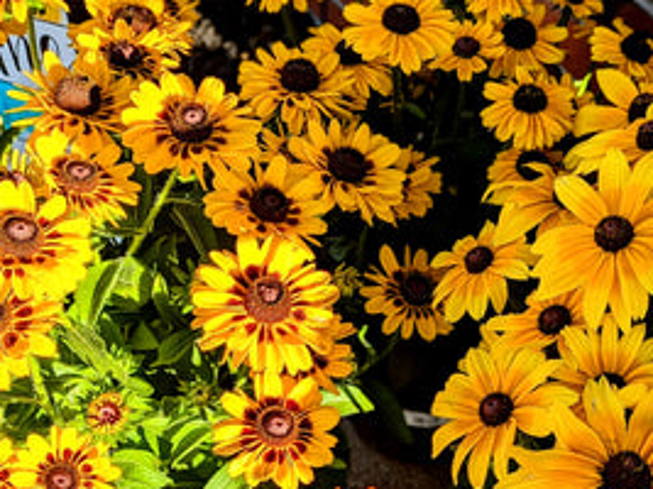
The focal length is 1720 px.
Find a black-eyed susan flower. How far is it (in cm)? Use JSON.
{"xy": [641, 482], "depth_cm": 77.4}
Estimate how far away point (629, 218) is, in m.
0.837
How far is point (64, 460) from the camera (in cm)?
91.1
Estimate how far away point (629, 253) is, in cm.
83.0
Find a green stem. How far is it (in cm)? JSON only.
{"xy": [152, 213], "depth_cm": 94.1}
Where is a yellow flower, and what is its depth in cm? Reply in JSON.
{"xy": [187, 125], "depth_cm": 91.1}
